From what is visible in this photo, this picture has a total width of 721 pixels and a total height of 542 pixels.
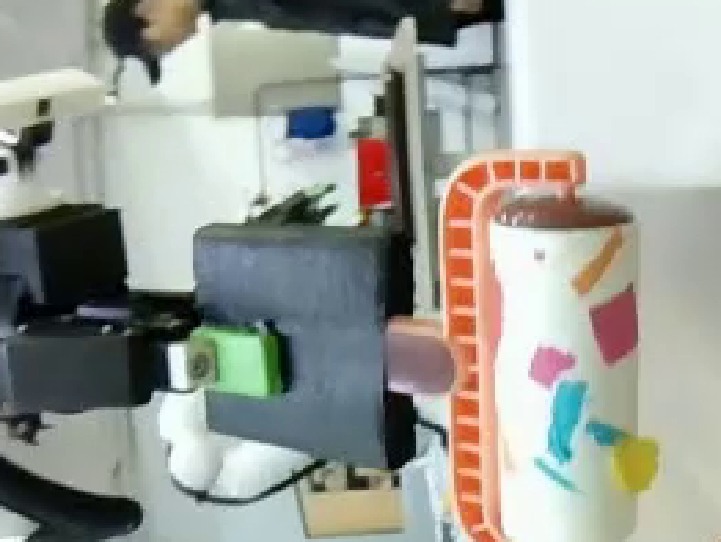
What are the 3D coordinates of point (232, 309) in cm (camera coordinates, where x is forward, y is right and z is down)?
(35.4, -4.6, 1.3)

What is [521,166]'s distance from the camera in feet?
0.926

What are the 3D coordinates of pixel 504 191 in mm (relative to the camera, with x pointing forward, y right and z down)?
(280, 40, -23)

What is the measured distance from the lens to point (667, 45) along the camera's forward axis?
33.6 cm

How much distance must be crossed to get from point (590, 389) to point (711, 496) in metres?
0.231

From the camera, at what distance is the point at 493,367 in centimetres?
28.0

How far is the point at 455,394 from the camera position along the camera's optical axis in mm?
300

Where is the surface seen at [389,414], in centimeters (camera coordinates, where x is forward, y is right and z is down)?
(32.8, 0.9, 4.7)

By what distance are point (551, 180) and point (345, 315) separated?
0.283ft

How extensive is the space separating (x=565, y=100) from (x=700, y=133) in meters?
0.057

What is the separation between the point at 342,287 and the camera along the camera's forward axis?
32.7cm

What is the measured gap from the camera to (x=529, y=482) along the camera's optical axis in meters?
0.276

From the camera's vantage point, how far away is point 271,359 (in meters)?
0.344

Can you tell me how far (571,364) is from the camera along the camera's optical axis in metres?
0.266

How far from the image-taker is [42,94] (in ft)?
1.370
